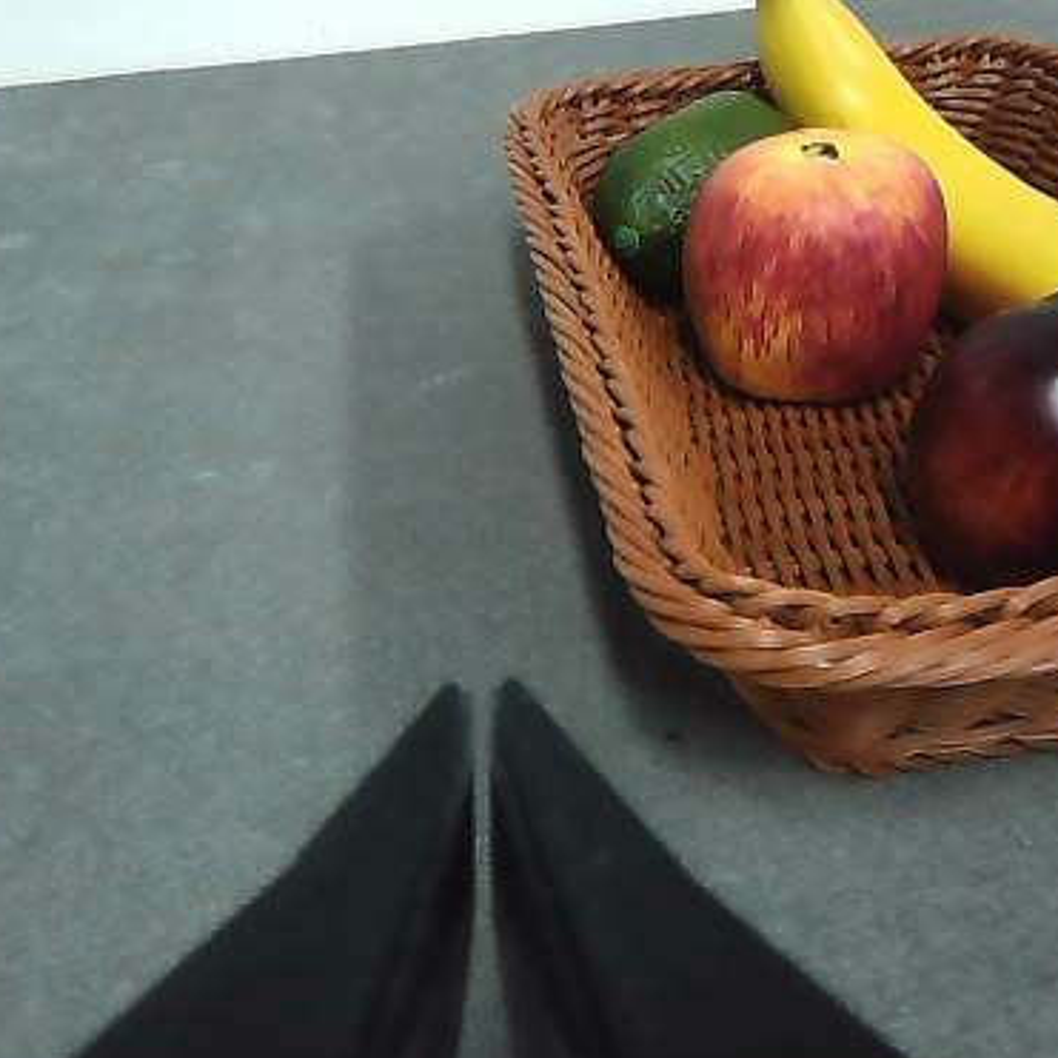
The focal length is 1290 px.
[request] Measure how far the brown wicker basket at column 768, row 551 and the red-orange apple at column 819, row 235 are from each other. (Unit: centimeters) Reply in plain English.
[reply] The distance of the brown wicker basket at column 768, row 551 from the red-orange apple at column 819, row 235 is about 8.0 cm.
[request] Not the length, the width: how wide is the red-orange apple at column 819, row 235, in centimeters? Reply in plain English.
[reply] From the image, the width of the red-orange apple at column 819, row 235 is estimated at 6.6 cm.
